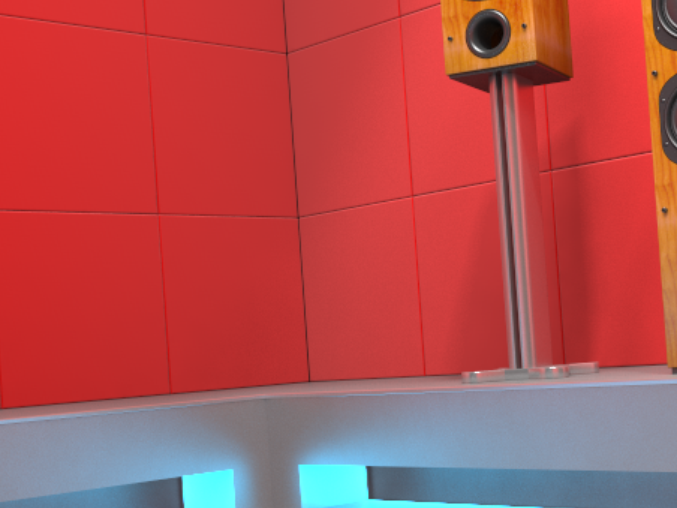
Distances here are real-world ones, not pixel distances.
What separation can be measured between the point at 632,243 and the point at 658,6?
846 millimetres

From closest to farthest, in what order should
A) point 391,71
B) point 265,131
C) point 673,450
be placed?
point 673,450 < point 391,71 < point 265,131

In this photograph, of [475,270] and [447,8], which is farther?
[475,270]

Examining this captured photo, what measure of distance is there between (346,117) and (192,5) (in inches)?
21.3

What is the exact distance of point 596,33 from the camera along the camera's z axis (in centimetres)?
321

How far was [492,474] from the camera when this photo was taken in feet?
8.78

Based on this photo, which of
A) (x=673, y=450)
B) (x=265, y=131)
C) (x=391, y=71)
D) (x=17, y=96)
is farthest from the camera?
(x=265, y=131)

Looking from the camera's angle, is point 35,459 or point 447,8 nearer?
point 35,459

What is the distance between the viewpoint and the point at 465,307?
3.54 meters

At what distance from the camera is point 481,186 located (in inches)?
138

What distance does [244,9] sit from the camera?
4.02 meters

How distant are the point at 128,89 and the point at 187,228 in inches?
16.3

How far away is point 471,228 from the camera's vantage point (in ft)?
11.6

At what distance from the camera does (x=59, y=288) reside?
3517mm

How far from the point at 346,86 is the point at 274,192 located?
1.28 ft

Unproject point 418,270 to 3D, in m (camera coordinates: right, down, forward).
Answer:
(0.22, 0.05, 3.68)

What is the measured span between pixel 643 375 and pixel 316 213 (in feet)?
5.67

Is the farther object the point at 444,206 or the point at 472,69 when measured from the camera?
the point at 444,206

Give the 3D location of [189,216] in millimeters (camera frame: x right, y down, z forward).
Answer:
(-418, -104, 3810)

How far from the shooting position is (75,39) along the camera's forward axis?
3631 mm

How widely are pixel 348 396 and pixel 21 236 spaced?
117cm

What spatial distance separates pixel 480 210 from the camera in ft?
11.5

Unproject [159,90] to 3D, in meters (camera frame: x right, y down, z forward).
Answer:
(-0.50, -0.45, 3.79)
